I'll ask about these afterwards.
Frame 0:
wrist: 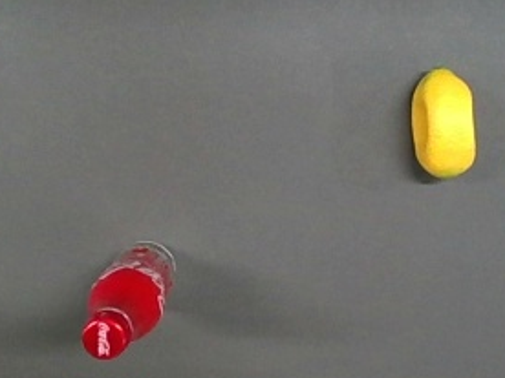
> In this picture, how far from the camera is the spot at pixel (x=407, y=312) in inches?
24.0 inches
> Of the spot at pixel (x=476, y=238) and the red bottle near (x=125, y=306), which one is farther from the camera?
the spot at pixel (x=476, y=238)
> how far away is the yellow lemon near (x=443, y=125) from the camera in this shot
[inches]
21.4 inches
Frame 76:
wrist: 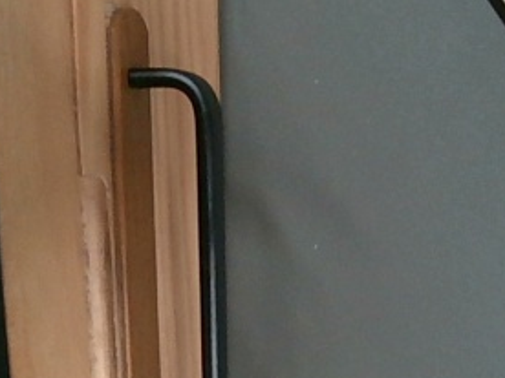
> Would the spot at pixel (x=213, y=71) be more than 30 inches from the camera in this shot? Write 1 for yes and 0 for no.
0
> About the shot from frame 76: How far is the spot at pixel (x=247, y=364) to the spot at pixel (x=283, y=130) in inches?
5.4 inches
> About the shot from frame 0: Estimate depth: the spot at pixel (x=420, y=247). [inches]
23.8 inches
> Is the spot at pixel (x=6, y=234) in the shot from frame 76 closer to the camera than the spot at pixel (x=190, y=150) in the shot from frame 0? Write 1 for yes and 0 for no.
1
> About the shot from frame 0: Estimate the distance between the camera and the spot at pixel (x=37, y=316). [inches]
23.8 inches
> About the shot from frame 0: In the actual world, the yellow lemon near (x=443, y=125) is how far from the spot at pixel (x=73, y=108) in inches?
11.7 inches
